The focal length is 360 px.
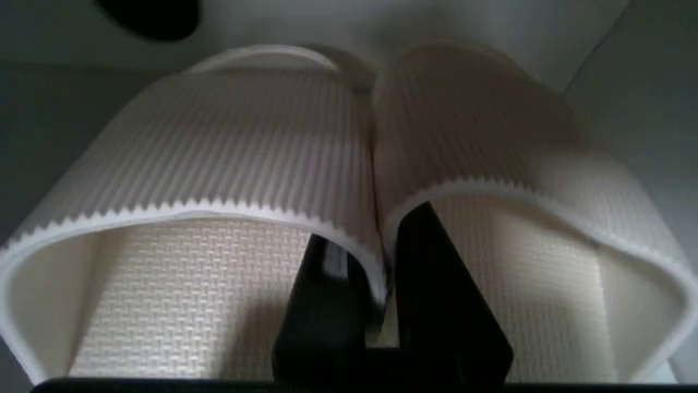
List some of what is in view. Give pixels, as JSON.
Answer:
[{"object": "white slippers", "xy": [218, 163]}]

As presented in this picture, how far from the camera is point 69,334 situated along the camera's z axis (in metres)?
0.104

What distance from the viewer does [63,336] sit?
0.103 metres

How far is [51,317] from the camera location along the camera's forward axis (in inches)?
3.99
